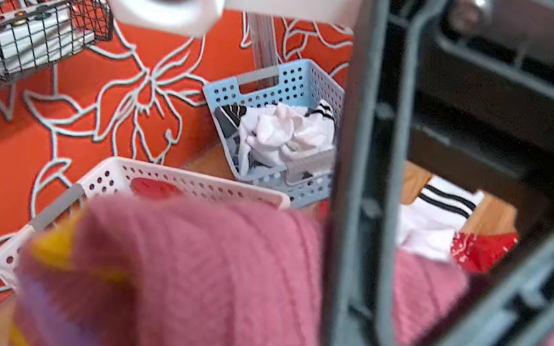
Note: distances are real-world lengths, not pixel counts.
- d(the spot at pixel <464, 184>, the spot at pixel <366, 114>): 1.3 inches
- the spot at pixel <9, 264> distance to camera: 19.1 inches
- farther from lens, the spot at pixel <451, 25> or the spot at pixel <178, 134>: the spot at pixel <178, 134>
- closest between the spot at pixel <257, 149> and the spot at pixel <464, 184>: the spot at pixel <464, 184>
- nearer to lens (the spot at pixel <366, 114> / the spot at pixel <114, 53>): the spot at pixel <366, 114>
